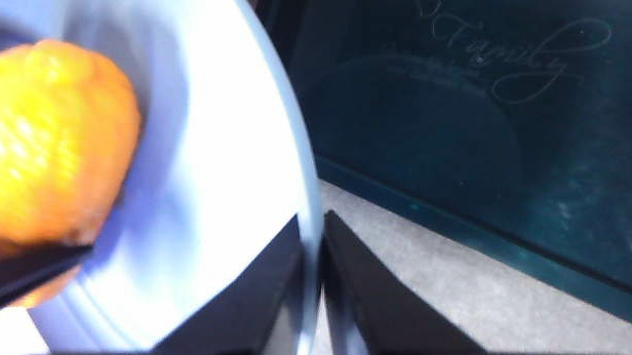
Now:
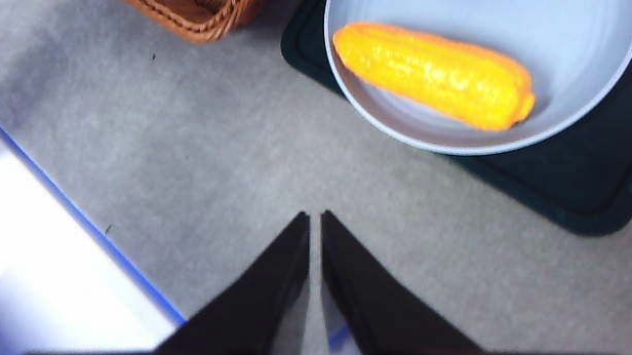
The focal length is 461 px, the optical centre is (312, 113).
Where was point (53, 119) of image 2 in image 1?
hidden
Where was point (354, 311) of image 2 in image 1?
on the gripper
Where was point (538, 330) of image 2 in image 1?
out of view
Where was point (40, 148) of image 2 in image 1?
hidden
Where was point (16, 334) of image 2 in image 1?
out of view
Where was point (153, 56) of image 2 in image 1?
hidden
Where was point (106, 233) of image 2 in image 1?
out of view
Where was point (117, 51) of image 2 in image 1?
hidden
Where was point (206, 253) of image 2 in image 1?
out of view
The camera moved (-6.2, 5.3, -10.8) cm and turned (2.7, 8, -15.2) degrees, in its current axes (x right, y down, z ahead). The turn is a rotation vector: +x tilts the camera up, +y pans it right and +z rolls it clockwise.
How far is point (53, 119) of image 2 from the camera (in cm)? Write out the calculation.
In image 1: hidden, so can't triangulate
Depth by eye ≈ 46.2 cm
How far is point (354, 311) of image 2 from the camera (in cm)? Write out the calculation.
In image 1: it moves with the camera, so can't triangulate
Depth by eye ≈ 7.4 cm
